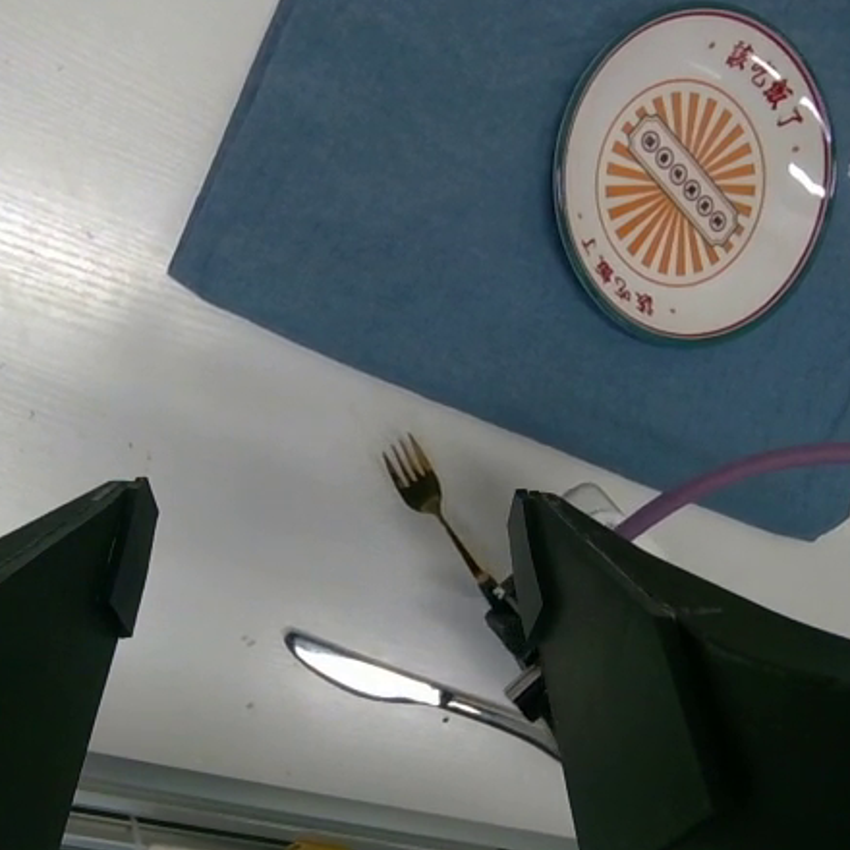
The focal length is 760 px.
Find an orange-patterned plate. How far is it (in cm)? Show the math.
Location: (694, 159)
Edge pixels: (694, 8), (694, 339)
Span in pixels = 339 - 8 = 331 px
Real span ≈ 19.5 cm
Distance from the camera = focal length * real span / span in pixels = 760 * 19.5 / 331 = 44.8 cm
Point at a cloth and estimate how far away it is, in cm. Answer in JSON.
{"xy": [371, 219], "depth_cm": 41.7}
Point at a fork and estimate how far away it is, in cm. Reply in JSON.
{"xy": [410, 470], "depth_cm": 44.9}
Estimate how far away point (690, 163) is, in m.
0.467
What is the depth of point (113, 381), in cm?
39.8
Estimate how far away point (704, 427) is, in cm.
49.6
